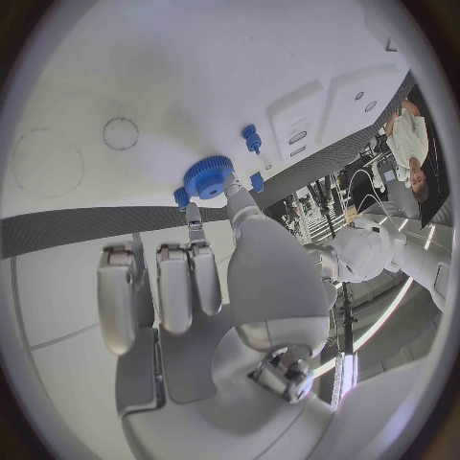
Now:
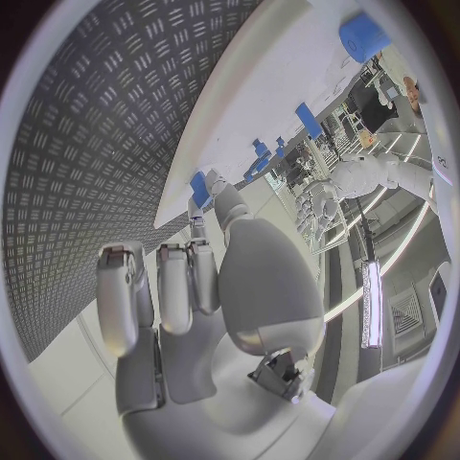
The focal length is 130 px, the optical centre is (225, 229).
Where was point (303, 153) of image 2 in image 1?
[290, 212]
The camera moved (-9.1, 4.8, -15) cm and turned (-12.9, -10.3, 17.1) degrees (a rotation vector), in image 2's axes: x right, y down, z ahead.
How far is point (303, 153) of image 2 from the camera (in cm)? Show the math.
In image 1: (290, 212)
Lens distortion: too large to triangulate
Depth ~ 150.9 cm
